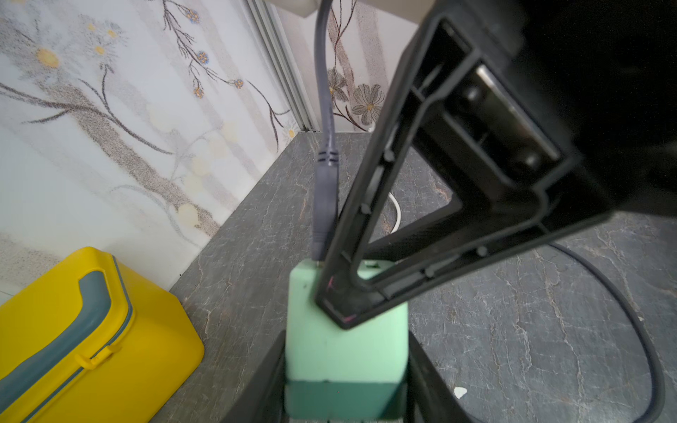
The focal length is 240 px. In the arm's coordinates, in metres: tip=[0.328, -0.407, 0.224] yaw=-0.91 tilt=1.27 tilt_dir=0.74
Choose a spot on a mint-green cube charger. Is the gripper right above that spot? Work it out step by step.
Mint-green cube charger: pixel (346, 367)
Going straight down, the gripper lands at: (344, 342)
Gap right in the picture ≈ 0.004 m
Gap up in the picture ≈ -0.012 m
Picture right, in the arm's axes = (cos(yaw), sin(yaw)) = (cos(-0.91), sin(-0.91)) = (0.614, -0.790)
Picture up, in the arm's axes = (-sin(yaw), cos(yaw)) = (0.790, 0.614)
Move = gap right × picture right + gap up × picture up = 0.004 × (0.614, -0.790) + (-0.012) × (0.790, 0.614) = (-0.007, -0.011) m
New position = tip + move = (0.328, -0.407) + (-0.007, -0.011) = (0.321, -0.418) m
Distance to move = √((-0.007)² + (-0.011)²) = 0.013 m
Lined up (within 0.02 m)? 0.013 < 0.02, so yes
